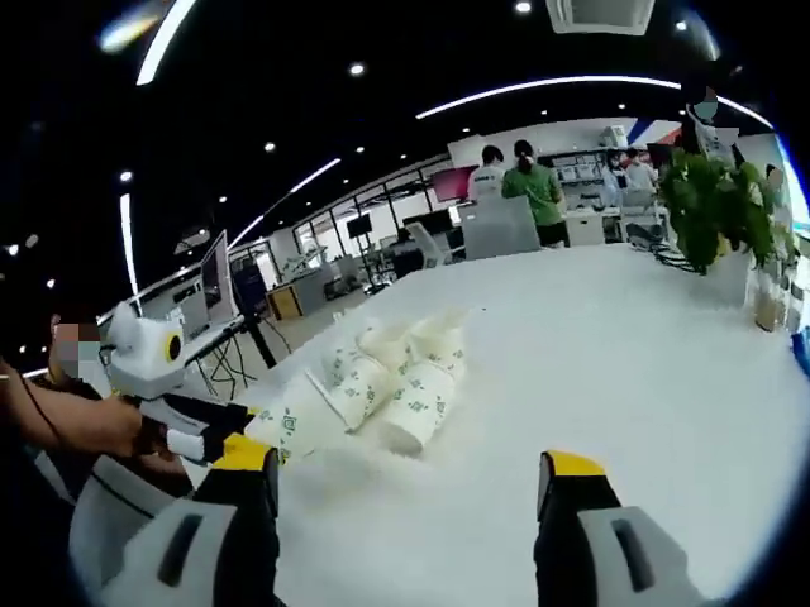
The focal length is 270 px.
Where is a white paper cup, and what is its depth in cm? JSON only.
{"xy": [418, 410], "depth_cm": 25.4}
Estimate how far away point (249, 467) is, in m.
0.078
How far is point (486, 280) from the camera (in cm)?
80.6
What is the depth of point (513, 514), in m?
0.161
